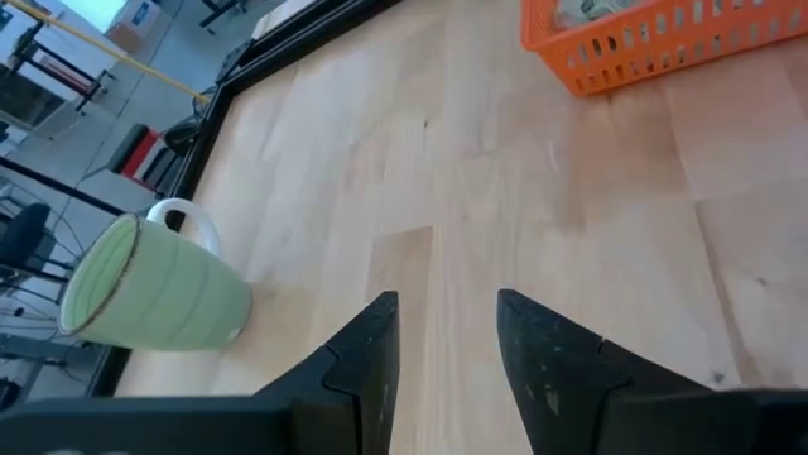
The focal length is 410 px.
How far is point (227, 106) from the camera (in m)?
0.568
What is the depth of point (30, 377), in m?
2.150
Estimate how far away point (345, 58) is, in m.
0.440
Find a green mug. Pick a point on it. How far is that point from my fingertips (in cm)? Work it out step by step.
Where the fingertips would meet: pixel (445, 303), depth ≈ 11.0 cm
Green mug: pixel (158, 297), depth ≈ 26.3 cm
Forward = object depth − fingertip depth = 26.3 − 11.0 = 15.3 cm
Right of the fingertips ≈ -17.1 cm
Down from the fingertips ≈ 2.4 cm
Distance = √(forward² + right² + down²) = √(15.3² + (-17.1)² + 2.4²) = 23.1 cm
